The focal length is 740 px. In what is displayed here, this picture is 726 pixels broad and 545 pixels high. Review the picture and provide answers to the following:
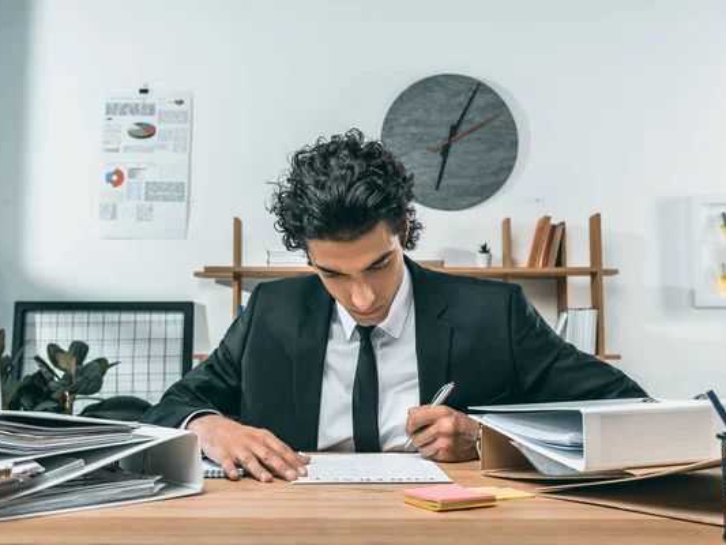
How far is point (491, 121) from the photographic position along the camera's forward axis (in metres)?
2.99

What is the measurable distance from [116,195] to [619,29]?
7.04 feet

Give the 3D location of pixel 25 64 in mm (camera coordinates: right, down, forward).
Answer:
(-1377, -847, 3055)

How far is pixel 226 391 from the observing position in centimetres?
160

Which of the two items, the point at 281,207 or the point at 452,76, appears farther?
the point at 452,76

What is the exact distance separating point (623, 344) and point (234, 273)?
1.52 metres

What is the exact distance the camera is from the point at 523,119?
2.99 metres

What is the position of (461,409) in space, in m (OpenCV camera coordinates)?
(0.20, 0.28, 1.53)

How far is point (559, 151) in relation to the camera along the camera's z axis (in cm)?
297

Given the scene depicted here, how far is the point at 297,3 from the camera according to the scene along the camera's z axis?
3047 millimetres

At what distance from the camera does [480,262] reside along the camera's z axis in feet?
9.21

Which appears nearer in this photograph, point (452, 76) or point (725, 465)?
point (725, 465)

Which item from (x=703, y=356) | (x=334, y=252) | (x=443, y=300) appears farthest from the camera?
(x=703, y=356)

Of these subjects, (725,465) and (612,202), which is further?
(612,202)

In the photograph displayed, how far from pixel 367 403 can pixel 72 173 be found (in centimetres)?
205

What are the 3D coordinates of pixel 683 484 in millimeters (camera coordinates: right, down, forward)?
(381, 252, 876)

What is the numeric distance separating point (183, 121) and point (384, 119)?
814 millimetres

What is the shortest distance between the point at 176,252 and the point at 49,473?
2228mm

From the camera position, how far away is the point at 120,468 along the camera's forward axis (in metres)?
1.01

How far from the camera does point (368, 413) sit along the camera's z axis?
1462 mm

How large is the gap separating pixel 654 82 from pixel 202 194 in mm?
1885

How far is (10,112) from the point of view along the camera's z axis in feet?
9.97

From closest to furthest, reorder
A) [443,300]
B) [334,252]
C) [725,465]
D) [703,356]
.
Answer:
[725,465], [334,252], [443,300], [703,356]
